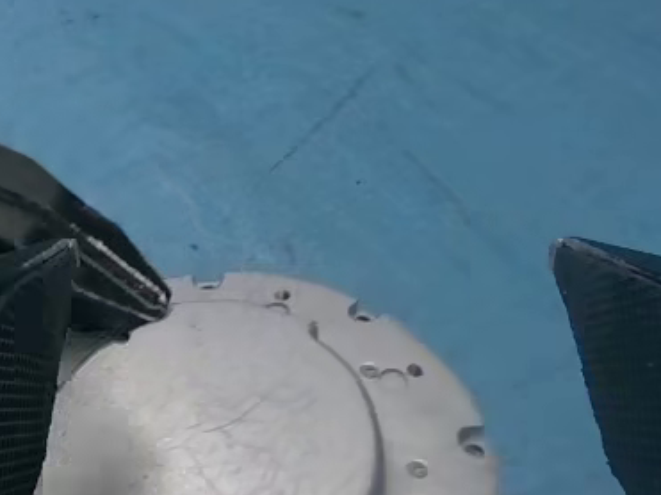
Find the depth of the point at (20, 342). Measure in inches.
Approx. 3.0 in

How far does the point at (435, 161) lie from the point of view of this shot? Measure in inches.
Approx. 9.2 in

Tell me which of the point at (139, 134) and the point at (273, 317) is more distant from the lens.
The point at (139, 134)

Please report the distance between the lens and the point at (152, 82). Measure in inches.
Approx. 9.7 in

